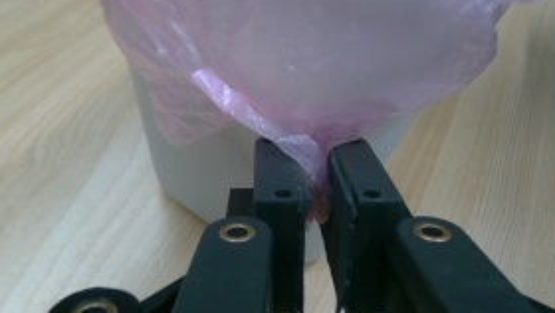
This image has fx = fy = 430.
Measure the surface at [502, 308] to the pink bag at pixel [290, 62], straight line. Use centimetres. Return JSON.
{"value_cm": 7.7}
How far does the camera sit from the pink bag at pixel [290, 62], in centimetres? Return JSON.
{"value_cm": 11.3}
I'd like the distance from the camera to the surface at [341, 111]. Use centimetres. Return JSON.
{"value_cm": 10.4}
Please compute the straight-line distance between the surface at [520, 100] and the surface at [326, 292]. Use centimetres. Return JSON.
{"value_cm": 21.3}
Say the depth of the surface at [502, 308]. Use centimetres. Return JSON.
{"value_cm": 5.7}
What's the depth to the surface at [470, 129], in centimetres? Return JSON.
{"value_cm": 28.4}
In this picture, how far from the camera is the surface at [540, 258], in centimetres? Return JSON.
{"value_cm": 22.9}
